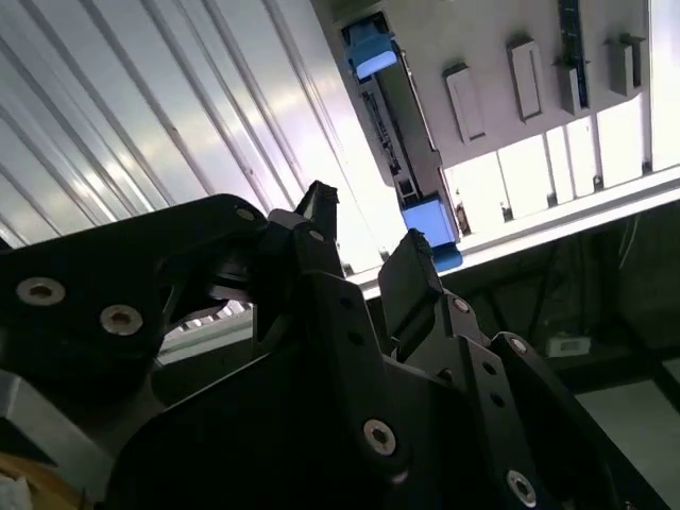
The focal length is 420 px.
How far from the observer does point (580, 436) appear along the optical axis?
0.094 metres

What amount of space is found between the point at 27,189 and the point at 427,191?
37.0 cm

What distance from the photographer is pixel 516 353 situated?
0.376 feet

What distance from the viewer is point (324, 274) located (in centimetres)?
9.7

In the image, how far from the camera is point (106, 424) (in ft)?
0.208

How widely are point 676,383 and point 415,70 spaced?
6.162 ft

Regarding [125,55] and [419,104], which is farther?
[125,55]

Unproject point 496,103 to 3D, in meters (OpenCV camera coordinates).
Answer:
(0.122, -0.114, 0.322)

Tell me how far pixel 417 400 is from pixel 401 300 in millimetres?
57

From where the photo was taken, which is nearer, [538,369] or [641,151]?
[538,369]

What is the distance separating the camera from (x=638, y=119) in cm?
33.6

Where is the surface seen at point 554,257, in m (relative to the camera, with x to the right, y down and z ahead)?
(0.711, 0.019, 1.381)

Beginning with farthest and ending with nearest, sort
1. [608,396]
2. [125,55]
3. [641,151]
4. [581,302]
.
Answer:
[608,396]
[581,302]
[641,151]
[125,55]

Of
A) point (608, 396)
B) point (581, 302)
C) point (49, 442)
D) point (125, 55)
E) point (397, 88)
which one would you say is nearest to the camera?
point (49, 442)

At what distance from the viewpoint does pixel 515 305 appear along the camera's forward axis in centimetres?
149.5

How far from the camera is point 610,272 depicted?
1423 millimetres

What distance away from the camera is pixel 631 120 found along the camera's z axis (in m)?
0.336

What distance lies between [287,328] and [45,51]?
346mm

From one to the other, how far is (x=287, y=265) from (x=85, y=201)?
355 millimetres

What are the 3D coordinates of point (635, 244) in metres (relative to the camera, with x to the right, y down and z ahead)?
(0.976, -0.023, 1.366)

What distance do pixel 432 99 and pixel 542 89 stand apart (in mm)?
79

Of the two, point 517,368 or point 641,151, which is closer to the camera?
point 517,368

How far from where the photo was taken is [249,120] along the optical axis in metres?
0.342
